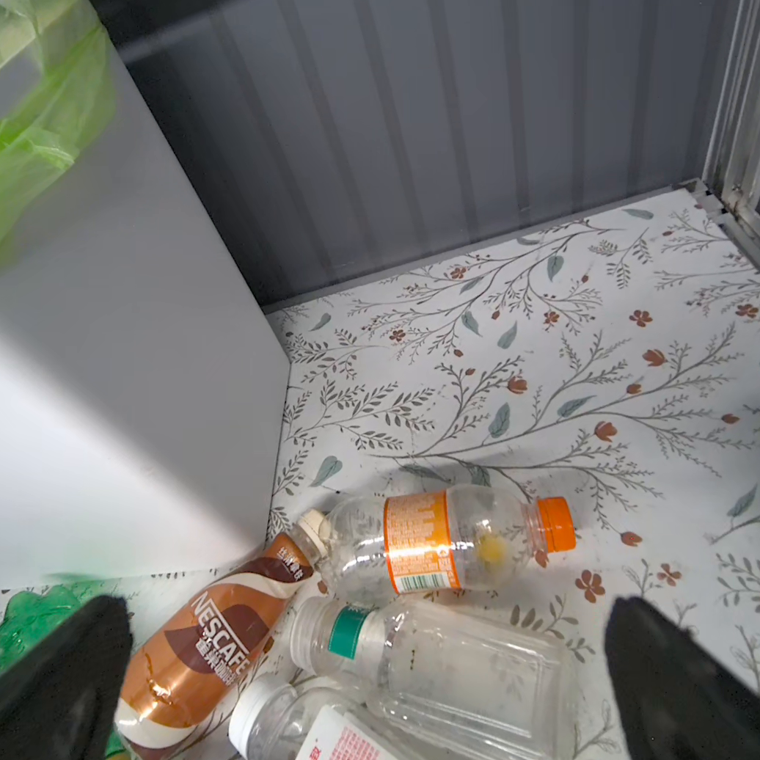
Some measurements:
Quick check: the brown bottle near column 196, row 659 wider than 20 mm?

Yes

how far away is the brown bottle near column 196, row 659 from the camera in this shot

Roughly 0.300 m.

